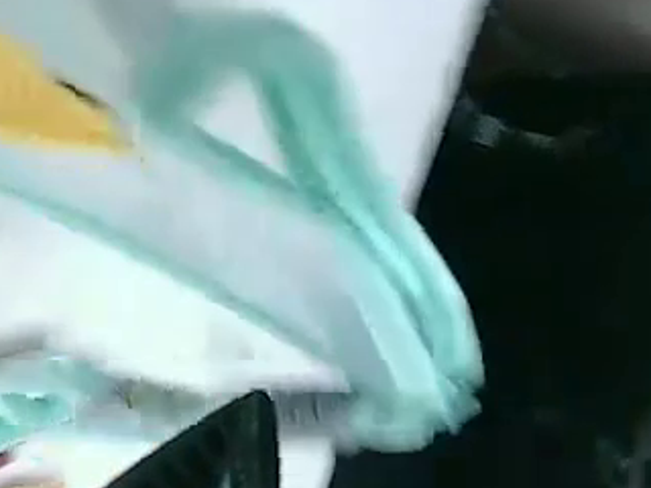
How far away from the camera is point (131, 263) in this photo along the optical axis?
0.40 meters

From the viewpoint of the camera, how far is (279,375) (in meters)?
0.48

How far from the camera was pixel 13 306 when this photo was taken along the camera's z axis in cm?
36.4

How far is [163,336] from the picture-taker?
42.2 centimetres

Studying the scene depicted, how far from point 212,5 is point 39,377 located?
175 mm

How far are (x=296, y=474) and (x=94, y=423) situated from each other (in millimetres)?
146

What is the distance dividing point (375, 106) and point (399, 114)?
22mm

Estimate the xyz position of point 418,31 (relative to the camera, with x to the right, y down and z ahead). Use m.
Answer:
(0.051, -0.117, 0.518)

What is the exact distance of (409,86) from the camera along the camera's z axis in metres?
0.52

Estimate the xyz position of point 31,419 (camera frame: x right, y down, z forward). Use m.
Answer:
(-0.119, 0.071, 0.371)

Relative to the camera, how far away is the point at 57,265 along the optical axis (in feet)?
1.23

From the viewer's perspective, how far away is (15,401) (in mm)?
367

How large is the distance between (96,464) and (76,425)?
25 mm

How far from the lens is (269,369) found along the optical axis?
477mm

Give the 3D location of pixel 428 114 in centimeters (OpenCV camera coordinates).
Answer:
(6.0, -7.5, 54.1)

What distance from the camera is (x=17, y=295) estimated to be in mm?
365
